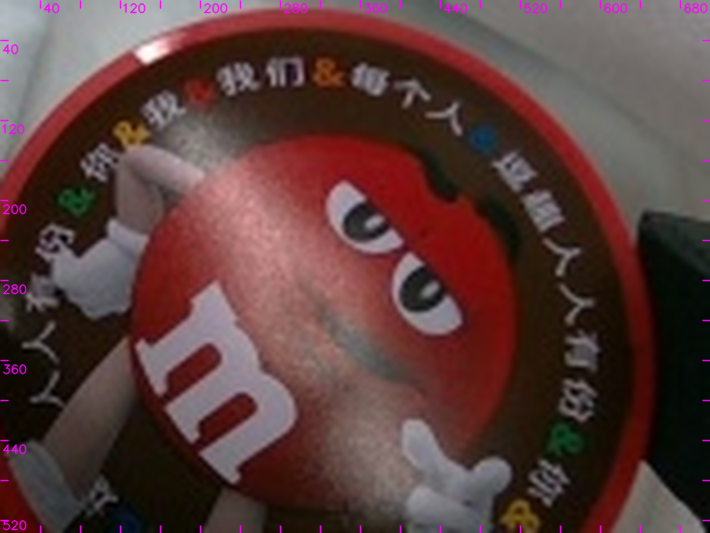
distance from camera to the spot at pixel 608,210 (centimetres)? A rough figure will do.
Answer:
Maybe 10 centimetres.
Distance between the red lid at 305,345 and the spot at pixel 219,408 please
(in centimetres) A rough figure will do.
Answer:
About 1 centimetre, straight-line.
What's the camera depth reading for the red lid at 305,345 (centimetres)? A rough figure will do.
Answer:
9 centimetres from the camera.
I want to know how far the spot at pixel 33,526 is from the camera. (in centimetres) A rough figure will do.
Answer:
8 centimetres.
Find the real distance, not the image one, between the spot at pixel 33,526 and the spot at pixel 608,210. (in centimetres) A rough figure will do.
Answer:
Around 6 centimetres.
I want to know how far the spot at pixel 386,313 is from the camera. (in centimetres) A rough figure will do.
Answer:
9 centimetres or so.
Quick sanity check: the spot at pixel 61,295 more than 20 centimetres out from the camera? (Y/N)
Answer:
N.
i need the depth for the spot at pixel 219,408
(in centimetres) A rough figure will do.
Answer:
Estimated at 9 centimetres.
